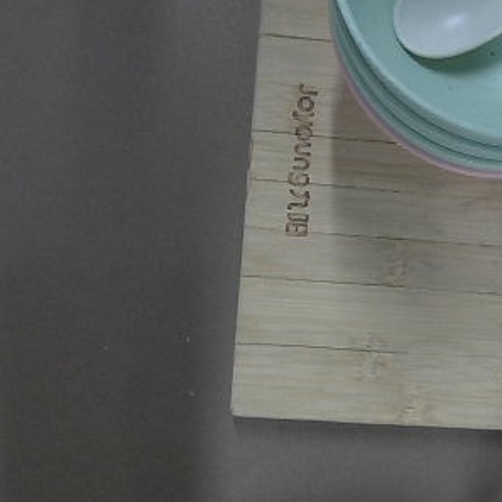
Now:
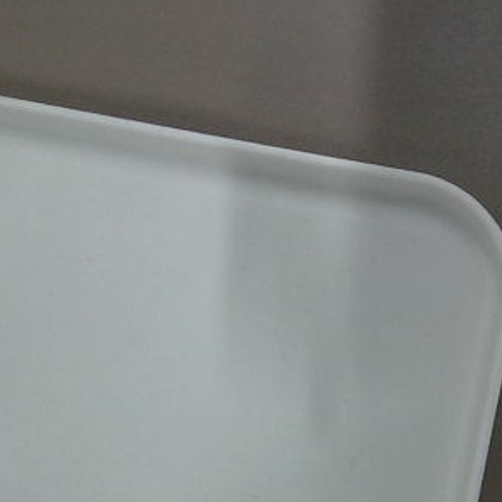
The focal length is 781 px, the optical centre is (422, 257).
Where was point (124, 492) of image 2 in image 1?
out of view
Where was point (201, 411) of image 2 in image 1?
out of view
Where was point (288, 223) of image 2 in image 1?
out of view
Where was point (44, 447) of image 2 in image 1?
out of view
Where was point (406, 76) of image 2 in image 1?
out of view
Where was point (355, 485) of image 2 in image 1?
out of view
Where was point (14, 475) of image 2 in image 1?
out of view
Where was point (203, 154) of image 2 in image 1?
out of view
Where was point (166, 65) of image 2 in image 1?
out of view
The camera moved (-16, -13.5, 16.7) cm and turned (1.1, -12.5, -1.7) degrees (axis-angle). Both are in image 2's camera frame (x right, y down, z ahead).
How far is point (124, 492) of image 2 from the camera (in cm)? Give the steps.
In image 1: out of view, so can't triangulate
Estimated depth ≈ 24.0 cm
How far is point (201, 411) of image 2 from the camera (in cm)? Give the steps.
In image 1: out of view, so can't triangulate
Estimated depth ≈ 23.9 cm
